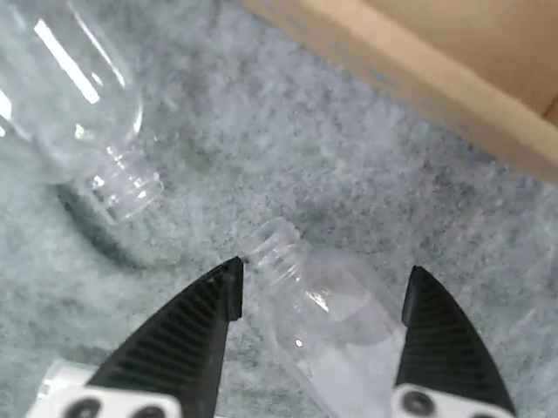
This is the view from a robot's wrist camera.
1. does the camera sit more than 5 cm from the spot at pixel [45, 21]
Yes.
2. How far into the scene is the spot at pixel [223, 257], counting from the camera? Answer in centimetres. No need to be exact.
Around 14 cm.
3. is the spot at pixel [429, 243] nearer to camera compared to the spot at pixel [470, 19]
No.
4. Next, the distance between the spot at pixel [223, 257] and the spot at pixel [390, 253]. Answer in centimetres. No need to be exact.
Straight line: 6 cm.
